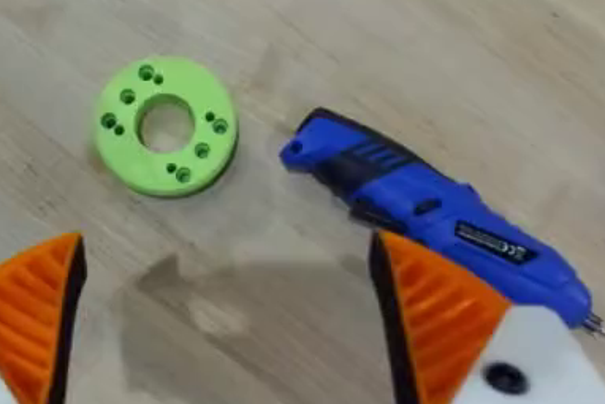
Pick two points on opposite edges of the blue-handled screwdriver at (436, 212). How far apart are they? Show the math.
True size: about 19.4 cm
Endpoints: (294, 137), (589, 294)
Apparent size = sqrt((589 - 294)^2 + (294 - 137)^2) = 334 px
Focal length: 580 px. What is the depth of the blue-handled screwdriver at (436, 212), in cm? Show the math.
Distance from the camera = focal length * true size / apparent size = 580 * 19.4 / 334 = 33.7 cm
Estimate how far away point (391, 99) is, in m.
0.386
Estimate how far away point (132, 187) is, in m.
0.363
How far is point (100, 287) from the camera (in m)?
0.371
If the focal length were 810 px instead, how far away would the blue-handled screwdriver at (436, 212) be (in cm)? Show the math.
Distance from the camera = focal length * true size / apparent size = 810 * 19.4 / 334 = 47.0 cm
